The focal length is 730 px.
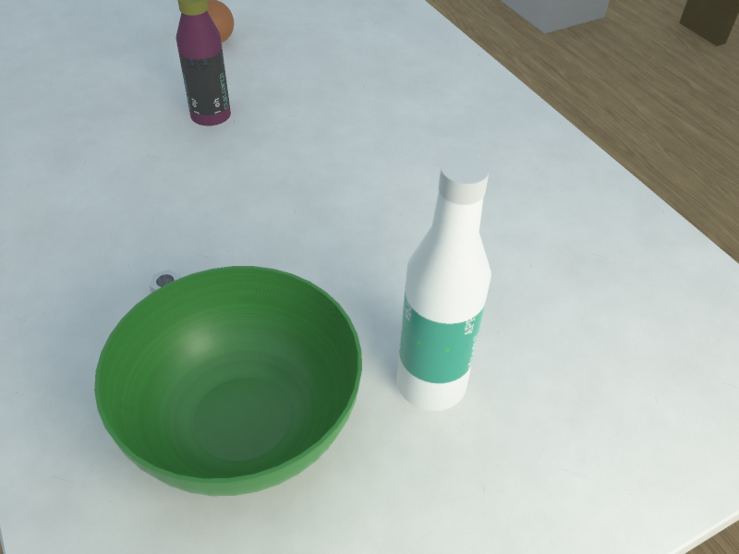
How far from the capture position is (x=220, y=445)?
22.40 inches

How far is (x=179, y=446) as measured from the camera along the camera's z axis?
0.56 metres

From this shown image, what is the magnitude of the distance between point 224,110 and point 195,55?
0.08 meters

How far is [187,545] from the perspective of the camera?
1.703 ft

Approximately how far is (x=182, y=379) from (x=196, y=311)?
0.06 metres

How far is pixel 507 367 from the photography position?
632 millimetres

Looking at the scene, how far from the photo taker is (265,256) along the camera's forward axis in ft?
2.35

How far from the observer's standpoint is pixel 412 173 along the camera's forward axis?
80.8 cm

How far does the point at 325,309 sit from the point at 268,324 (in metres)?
0.06

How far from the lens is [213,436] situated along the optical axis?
57.4cm

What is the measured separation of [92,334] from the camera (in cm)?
64.4

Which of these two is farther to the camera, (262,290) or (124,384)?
(262,290)

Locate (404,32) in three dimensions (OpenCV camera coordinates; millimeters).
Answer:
(48, -342, 1016)

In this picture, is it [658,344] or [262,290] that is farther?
[658,344]

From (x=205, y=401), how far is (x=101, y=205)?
281 millimetres

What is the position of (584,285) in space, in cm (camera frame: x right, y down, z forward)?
(20.7, 0.8, 70.0)

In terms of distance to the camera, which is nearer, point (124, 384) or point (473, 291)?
point (473, 291)
